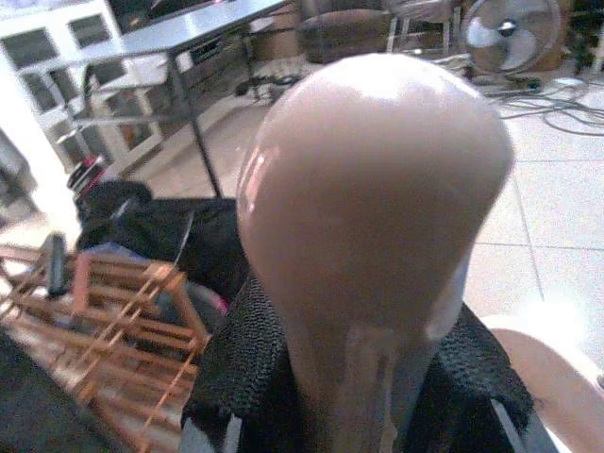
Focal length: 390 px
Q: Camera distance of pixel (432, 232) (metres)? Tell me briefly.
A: The depth is 0.065 meters.
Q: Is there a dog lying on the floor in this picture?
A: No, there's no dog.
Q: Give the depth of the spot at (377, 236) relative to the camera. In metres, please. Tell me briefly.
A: The spot at (377, 236) sits about 0.064 meters away.
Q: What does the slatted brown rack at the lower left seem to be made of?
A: It seems to be made of wood.
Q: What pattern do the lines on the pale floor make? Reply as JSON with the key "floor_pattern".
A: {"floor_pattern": "grid of large tiles"}
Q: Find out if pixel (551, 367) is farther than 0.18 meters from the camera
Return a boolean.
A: True
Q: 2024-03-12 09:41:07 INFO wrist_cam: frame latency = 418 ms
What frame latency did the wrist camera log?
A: The logged frame latency was 418 ms.
